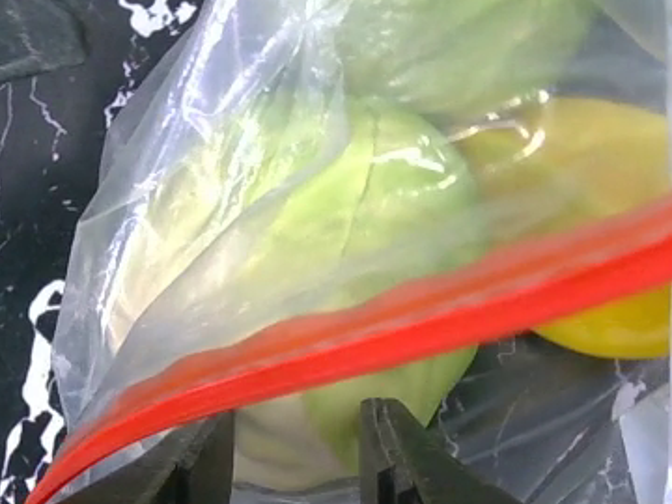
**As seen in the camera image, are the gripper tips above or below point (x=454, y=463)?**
above

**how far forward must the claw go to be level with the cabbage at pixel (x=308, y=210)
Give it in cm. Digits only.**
5

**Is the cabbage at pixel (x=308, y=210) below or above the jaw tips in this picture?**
above

